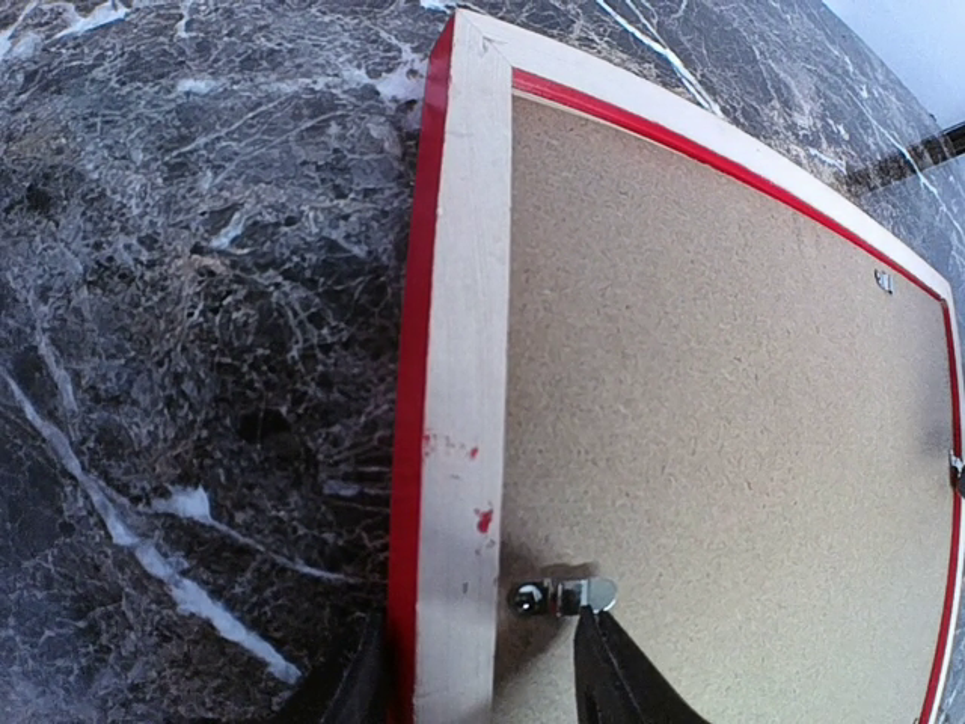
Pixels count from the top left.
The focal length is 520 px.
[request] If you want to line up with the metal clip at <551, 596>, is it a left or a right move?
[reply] right
